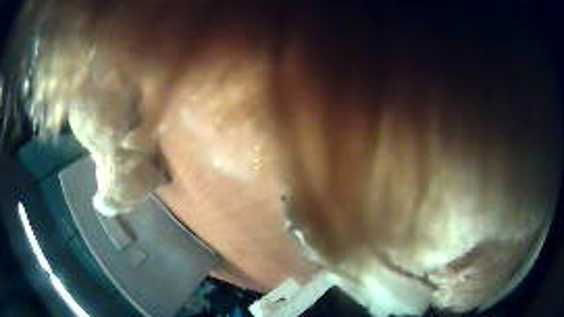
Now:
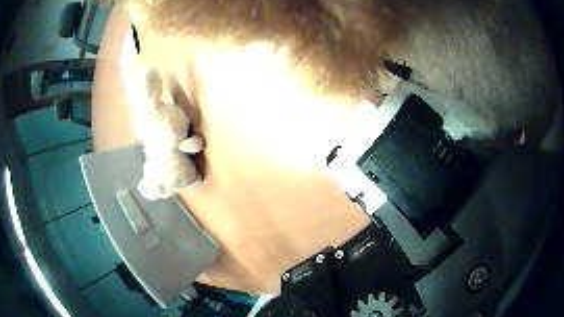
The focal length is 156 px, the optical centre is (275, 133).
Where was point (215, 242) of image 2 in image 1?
[209, 249]
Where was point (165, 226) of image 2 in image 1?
[149, 237]
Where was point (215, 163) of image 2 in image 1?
[173, 160]
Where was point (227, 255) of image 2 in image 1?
[226, 261]
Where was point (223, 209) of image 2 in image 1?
[202, 216]
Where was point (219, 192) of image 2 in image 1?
[191, 197]
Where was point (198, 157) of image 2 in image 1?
[157, 152]
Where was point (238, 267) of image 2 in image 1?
[238, 271]
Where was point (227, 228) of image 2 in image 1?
[215, 236]
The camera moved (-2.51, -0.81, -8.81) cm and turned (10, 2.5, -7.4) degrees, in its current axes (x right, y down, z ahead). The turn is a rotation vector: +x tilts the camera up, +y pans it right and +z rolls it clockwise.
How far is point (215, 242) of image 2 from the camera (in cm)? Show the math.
In image 1: (209, 249)
Lens distortion: too large to triangulate
Depth by eye: about 25.8 cm
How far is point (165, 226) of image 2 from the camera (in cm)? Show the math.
In image 1: (149, 237)
Lens distortion: too large to triangulate
Depth by eye: about 22.4 cm
